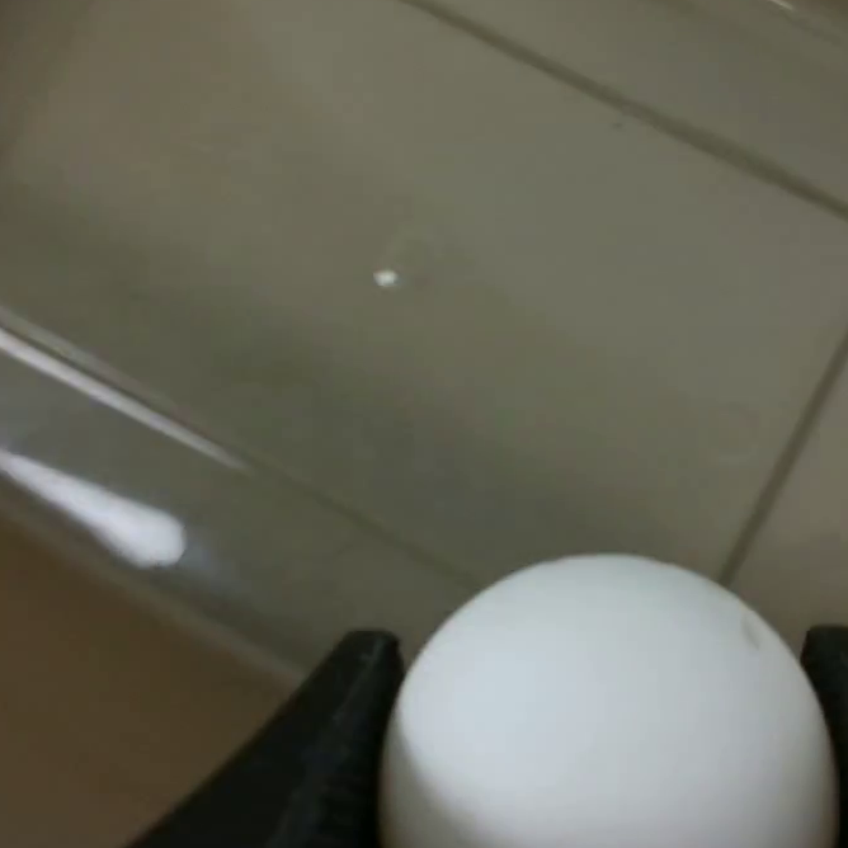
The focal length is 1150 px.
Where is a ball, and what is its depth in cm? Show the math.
Pixel: (606, 725)
Edges: (396, 705), (818, 705)
Apparent span = 818 - 396 = 422 px
Physical span ≈ 3.8 cm
Depth = focal length * physical span / apparent span = 1150 * 3.8 / 422 = 10.4 cm
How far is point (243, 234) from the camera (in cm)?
23.4
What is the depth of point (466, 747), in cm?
9.8
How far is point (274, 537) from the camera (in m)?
0.227
